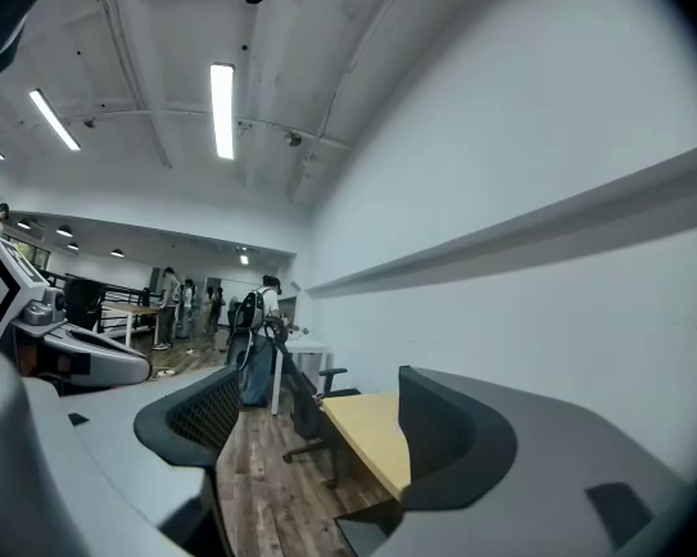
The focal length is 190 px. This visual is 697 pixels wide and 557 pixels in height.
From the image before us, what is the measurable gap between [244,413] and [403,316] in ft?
5.845

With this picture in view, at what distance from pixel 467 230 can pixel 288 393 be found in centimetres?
255.0

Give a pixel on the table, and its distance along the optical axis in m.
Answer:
[379, 442], 0.521 m

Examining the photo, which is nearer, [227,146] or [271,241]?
[227,146]

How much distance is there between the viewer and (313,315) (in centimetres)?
297.9

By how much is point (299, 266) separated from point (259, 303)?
142.3 cm

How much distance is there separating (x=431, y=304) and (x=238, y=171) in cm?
347.1

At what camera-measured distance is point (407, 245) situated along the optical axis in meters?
1.143

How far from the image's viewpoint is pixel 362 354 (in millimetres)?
1651

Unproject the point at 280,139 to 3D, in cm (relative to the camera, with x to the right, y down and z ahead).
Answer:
(-85.5, -184.1, 210.9)

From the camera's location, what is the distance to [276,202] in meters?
3.228

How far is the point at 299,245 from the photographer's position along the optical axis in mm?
3340

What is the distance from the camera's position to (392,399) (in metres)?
0.848

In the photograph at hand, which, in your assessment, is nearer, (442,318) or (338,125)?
(442,318)

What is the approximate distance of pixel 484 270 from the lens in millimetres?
862

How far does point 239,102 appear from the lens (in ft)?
4.823

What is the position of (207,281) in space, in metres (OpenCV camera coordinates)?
(-3.570, 0.111, 4.188)

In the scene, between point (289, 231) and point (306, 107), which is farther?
point (289, 231)
